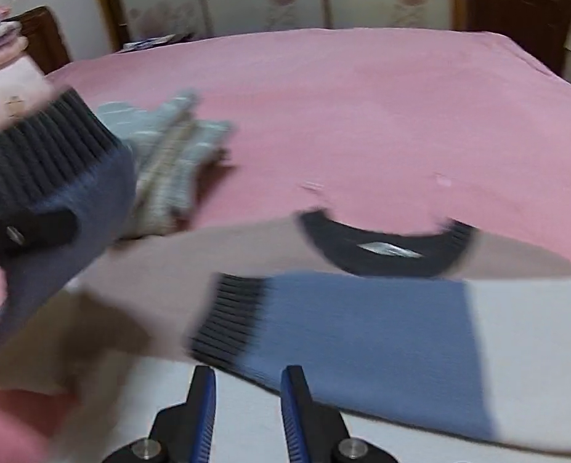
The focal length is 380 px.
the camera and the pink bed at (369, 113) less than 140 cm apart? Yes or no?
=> yes
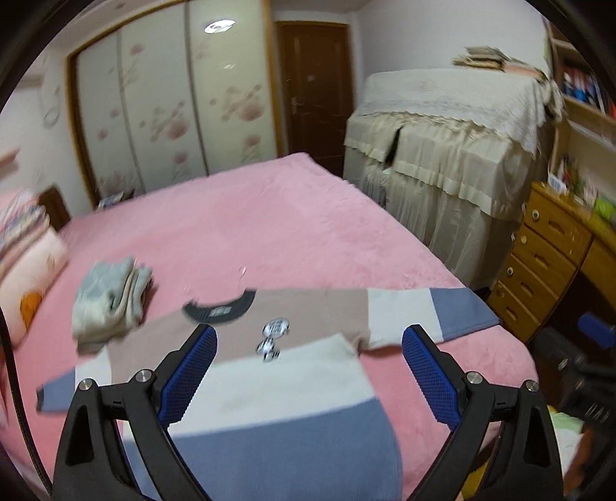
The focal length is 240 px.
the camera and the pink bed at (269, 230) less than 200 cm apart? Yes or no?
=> yes
